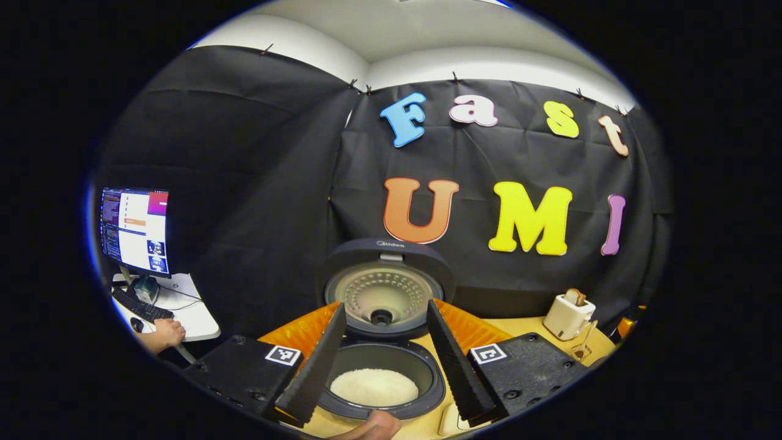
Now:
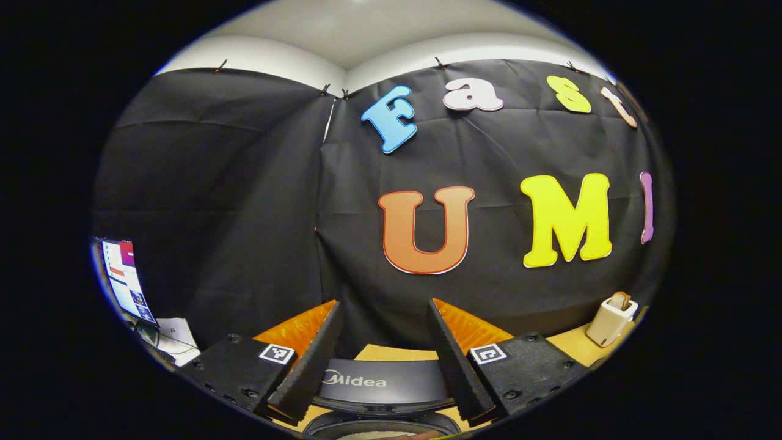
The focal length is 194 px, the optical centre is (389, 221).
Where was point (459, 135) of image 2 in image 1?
[455, 142]
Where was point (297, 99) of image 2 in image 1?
[328, 90]
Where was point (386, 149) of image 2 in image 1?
[396, 143]
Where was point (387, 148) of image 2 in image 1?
[397, 143]
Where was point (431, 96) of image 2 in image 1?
[440, 106]
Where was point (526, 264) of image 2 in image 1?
[491, 247]
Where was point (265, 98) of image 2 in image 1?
[301, 84]
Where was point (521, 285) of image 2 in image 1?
[485, 263]
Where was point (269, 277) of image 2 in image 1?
[283, 235]
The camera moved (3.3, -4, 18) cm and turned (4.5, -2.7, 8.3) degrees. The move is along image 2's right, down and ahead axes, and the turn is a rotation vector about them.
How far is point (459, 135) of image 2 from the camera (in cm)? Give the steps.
In image 1: (455, 142)
Lens distortion: too large to triangulate
Estimated depth ≈ 52.1 cm
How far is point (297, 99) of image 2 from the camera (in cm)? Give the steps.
In image 1: (328, 90)
Lens distortion: too large to triangulate
Estimated depth ≈ 64.4 cm
